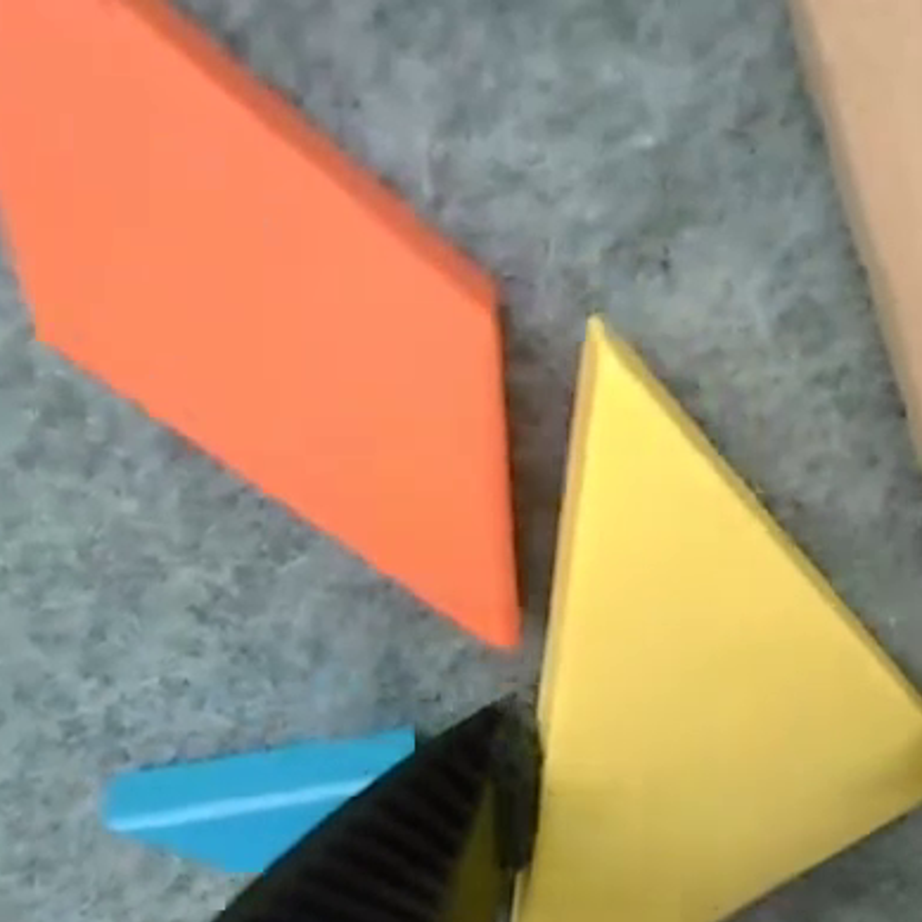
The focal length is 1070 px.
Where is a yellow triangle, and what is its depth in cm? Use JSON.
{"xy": [700, 714], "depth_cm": 11.0}
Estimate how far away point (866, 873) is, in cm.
13.9
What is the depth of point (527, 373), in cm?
9.6
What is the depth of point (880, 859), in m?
0.14
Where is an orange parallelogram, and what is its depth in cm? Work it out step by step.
Location: (252, 311)
Opposite edges: (148, 411), (355, 167)
Size in pixels = sqrt((355 - 148)^2 + (411 - 167)^2) = 320 px
True size: about 2.5 cm
Distance = focal length * true size / size in pixels = 1070 * 2.5 / 320 = 8.4 cm
